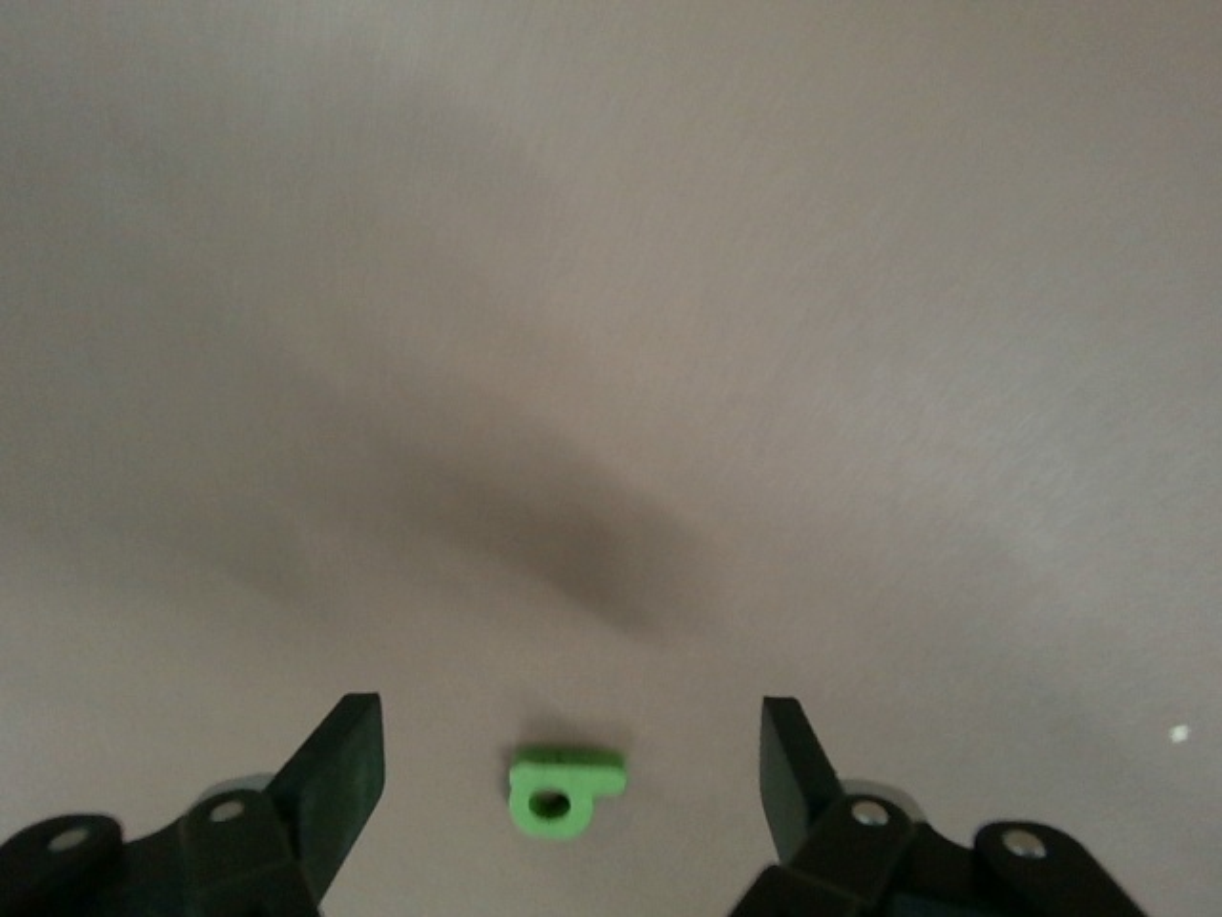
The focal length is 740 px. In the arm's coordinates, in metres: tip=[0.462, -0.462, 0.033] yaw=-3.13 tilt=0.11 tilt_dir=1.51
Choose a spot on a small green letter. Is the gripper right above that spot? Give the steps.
Small green letter: pixel (560, 789)
Where the gripper would land: (580, 661)
Gap right in the image: about -0.006 m
Gap up in the image: about -0.037 m
Image right, in the arm's axes = (cos(yaw), sin(yaw)) = (cos(-3.13), sin(-3.13)) = (-1.000, -0.012)
Image up, in the arm's axes = (-sin(yaw), cos(yaw)) = (0.012, -1.000)
Move = gap right * image right + gap up * image up = -0.006 * (-1.000, -0.012) + (-0.037) * (0.012, -1.000) = (0.006, 0.037) m
New position = tip + move = (0.462, -0.462) + (0.006, 0.037) = (0.468, -0.425) m
Distance to move = sqrt(0.006^2 + 0.037^2) = 0.037 m
Lined up (within 0.02 m)? 0.037 >= 0.02, so no
